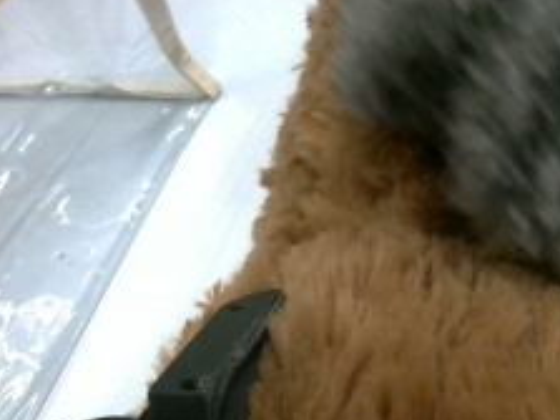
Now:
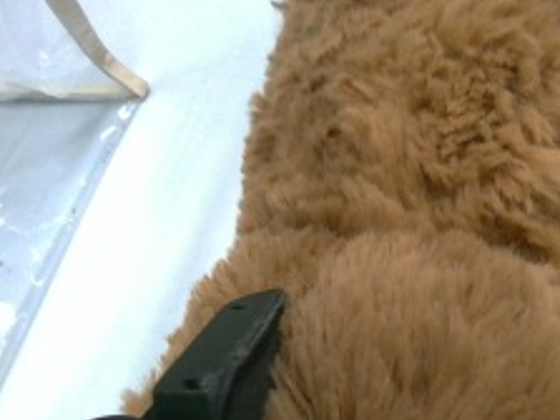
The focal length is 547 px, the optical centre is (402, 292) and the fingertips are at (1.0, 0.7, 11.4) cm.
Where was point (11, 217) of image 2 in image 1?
[75, 211]
